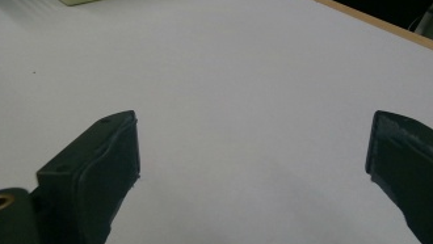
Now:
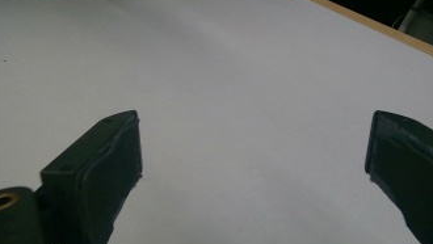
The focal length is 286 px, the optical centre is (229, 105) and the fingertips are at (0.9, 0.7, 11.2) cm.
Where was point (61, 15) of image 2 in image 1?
[84, 26]
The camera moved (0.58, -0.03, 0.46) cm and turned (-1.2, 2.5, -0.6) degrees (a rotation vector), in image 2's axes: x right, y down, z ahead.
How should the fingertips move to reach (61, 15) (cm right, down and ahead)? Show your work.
Match in image 1: (84, 26)
Lens distortion: small
With the camera's turn undone = (84, 26) rotated by (1.2, -2.5, 0.6) degrees = (68, 16)
Disparity in x = 68 − 61 = 7 px, too small to triangulate
Estimated depth ≈ 28.3 cm
Right of the camera ≈ -16.8 cm
Down from the camera ≈ -9.1 cm
Offset = (right, down, depth) − fingertips = (-16.8, -9.1, 28.3) − (0.9, 0.7, 11.2) = (-17.7, -9.8, 17.1) cm
Is that point where the fingertips would close? no
